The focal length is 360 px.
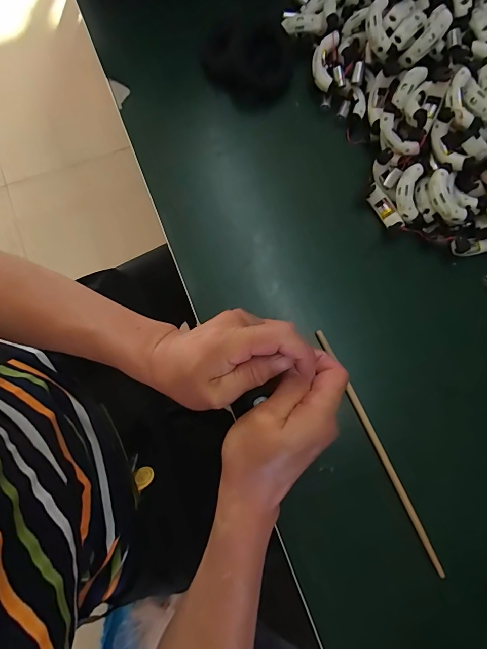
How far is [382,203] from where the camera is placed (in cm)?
36.2

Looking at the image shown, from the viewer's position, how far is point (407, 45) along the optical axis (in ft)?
1.18

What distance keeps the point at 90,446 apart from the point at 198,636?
238 mm

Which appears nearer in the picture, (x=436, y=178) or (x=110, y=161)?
(x=436, y=178)

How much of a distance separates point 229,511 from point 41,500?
170 mm

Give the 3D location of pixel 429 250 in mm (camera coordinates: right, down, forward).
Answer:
(194, -77, 376)

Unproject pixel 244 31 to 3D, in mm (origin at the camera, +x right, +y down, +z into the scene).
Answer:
(1, -317, 379)

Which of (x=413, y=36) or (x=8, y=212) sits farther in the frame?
(x=8, y=212)

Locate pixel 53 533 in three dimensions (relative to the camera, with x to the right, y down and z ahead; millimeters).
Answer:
(-158, 174, 297)

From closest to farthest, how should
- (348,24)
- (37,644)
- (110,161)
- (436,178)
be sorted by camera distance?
(37,644) → (436,178) → (348,24) → (110,161)

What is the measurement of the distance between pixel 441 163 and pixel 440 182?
0.93 inches

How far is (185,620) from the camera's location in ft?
0.90

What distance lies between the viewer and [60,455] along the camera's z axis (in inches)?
14.38

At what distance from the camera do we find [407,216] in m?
0.35

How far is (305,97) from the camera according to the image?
385mm

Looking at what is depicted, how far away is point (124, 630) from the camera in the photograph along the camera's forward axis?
630mm

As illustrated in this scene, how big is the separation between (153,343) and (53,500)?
0.545 feet

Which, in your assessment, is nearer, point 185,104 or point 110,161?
point 185,104

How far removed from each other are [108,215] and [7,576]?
1.26 metres

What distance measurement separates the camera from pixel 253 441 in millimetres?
255

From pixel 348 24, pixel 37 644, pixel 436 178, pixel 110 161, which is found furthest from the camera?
pixel 110 161

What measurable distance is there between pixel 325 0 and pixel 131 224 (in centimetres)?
109.9

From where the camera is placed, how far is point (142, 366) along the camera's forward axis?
29.3 centimetres
